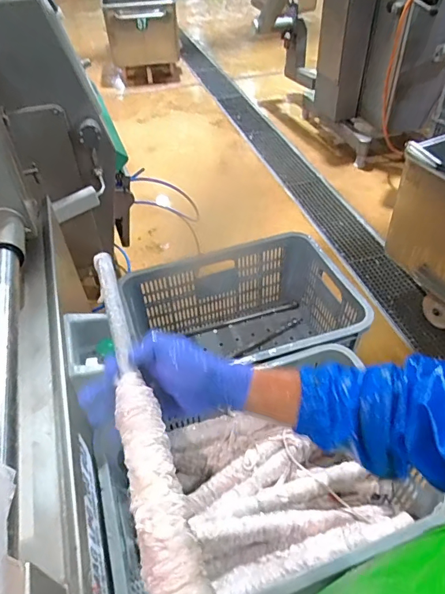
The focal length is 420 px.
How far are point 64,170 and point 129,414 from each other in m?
1.42

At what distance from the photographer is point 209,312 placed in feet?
4.08

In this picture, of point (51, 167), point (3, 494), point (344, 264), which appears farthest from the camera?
point (344, 264)

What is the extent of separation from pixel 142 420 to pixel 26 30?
1.31m

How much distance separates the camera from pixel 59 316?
0.76 metres

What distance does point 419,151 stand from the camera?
1651 millimetres

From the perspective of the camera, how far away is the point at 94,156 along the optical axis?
5.063 ft

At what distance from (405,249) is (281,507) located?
1.44 metres

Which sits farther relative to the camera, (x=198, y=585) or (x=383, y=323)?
(x=383, y=323)

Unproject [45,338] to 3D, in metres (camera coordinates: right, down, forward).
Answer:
(-0.300, 0.070, 0.717)

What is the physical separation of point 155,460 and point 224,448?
520 mm

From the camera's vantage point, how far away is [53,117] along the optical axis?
1.44 m

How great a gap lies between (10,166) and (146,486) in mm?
692

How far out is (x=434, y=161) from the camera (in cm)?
168.9

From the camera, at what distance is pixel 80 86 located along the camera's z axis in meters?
1.39

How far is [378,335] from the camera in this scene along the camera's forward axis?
1840 millimetres

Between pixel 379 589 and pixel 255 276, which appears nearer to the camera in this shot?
pixel 379 589

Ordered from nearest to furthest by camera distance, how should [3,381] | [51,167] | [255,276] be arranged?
[3,381] < [255,276] < [51,167]

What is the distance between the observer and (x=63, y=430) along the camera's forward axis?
59.5 centimetres

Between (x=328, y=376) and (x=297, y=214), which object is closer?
(x=328, y=376)

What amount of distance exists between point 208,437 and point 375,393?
1.683 feet

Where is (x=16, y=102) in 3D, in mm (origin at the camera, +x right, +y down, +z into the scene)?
(-678, -638, 1393)

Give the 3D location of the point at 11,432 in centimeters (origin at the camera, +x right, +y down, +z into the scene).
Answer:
(-25.1, 16.1, 50.4)
